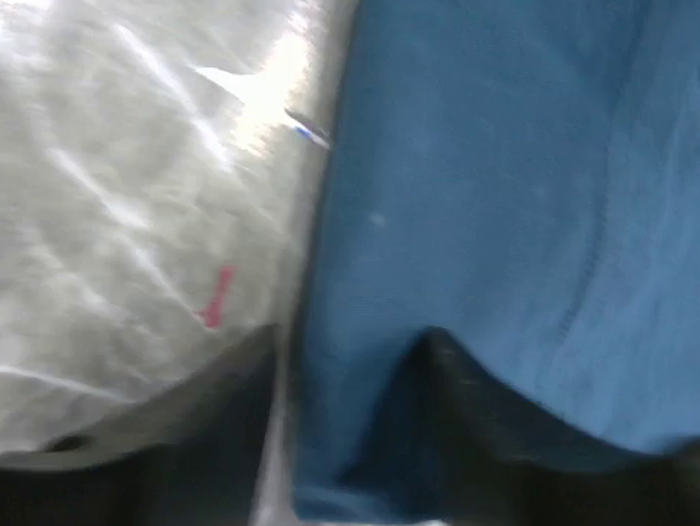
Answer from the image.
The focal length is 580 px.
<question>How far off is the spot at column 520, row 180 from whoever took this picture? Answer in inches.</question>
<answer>6.6 in</answer>
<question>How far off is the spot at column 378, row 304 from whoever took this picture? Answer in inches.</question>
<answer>6.0 in</answer>
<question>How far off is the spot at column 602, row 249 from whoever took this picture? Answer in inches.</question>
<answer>7.3 in</answer>
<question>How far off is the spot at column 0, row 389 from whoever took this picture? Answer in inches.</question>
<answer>5.2 in</answer>
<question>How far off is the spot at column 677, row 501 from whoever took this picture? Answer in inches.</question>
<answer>1.3 in</answer>
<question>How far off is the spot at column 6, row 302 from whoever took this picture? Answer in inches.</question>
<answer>5.1 in</answer>
